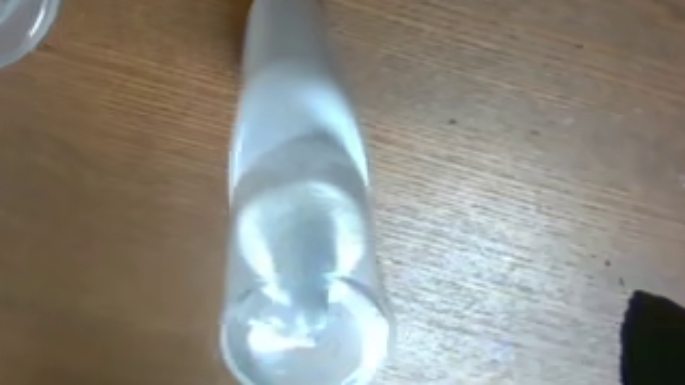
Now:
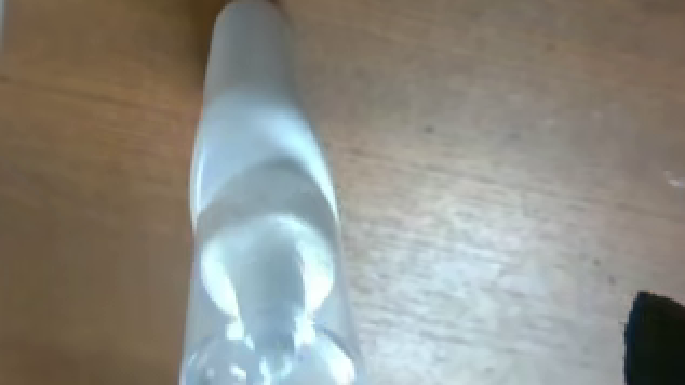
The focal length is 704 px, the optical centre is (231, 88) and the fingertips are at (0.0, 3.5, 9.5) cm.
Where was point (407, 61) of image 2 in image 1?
[436, 53]
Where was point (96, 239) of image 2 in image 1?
[119, 208]
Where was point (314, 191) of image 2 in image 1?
[349, 164]
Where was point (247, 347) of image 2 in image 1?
[283, 301]
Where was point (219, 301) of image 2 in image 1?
[255, 261]
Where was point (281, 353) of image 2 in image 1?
[316, 309]
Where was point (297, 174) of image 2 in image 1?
[333, 147]
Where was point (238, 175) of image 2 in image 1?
[278, 144]
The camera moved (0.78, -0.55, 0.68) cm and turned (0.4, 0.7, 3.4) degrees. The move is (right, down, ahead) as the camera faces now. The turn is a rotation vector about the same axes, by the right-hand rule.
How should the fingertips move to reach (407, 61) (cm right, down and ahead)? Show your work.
Same point in image 1: (436, 53)
Lens distortion: small, but the parallax is too slight for a reliable depth
Depth: about 24.0 cm
Right of the camera = (x - centre x) * depth / focal length = (407 - 231) * 24.0 / 704 = 6.0 cm
Down from the camera = (y - centre y) * depth / focal length = (61 - 88) * 24.0 / 704 = -0.9 cm
Offset = (right, down, depth) - fingertips = (6.0, -0.9, 24.0) - (0.0, 3.5, 9.5) = (6.0, -4.4, 14.5) cm
Between the fingers? no
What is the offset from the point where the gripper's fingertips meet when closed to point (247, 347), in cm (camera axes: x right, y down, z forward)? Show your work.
Same point in image 1: (283, 301)
Lens distortion: small
Without the rotation = (283, 301) rotated by (-0.4, -0.7, -3.4) degrees = (287, 303)
Shift in y = 303 - 347 = -44 px
Pixels from centre = 303 - 88 = 215 px
Depth = (focal length * move down - pixels from centre * move ahead) / shift = (704 * (-0.55) - 215 * 0.68) / (-44) = (-387.2 - 146.2) / (-44) = -533.4 / (-44) = 12.1 cm
Right of the camera = (x - centre x) * depth / focal length = (247 - 231) * 12.1 / 704 = 0.3 cm
Down from the camera = (y - centre y) * depth / focal length = (347 - 88) * 12.1 / 704 = 4.5 cm
Offset = (right, down, depth) - fingertips = (0.3, 4.5, 12.1) - (0.0, 3.5, 9.5) = (0.3, 1.0, 2.6) cm
Between the fingers? no
